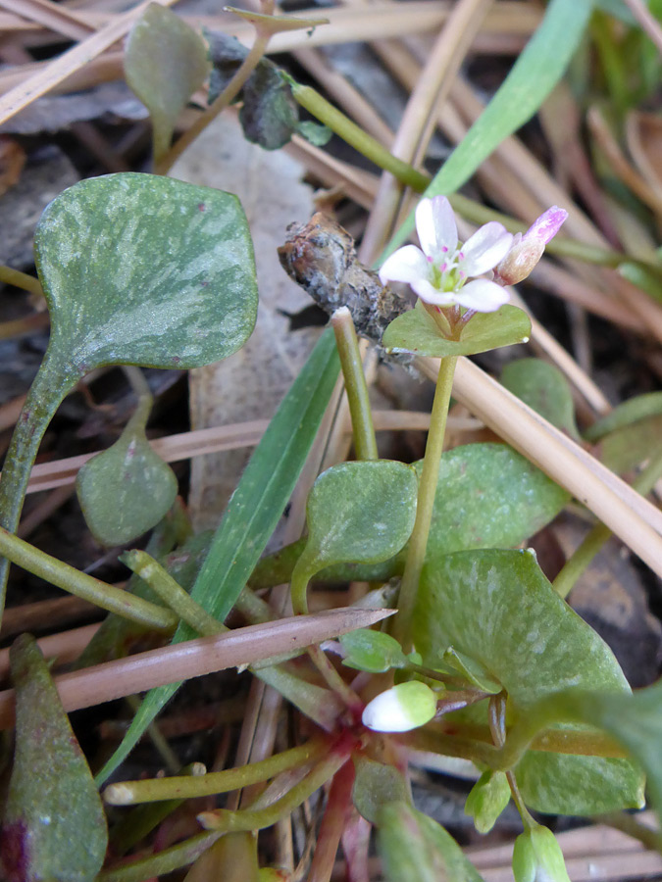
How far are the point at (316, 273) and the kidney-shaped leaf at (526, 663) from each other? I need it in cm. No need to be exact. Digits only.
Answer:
2
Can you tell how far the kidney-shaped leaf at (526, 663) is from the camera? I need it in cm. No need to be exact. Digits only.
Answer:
4
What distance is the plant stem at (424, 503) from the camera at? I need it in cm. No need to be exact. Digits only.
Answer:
4
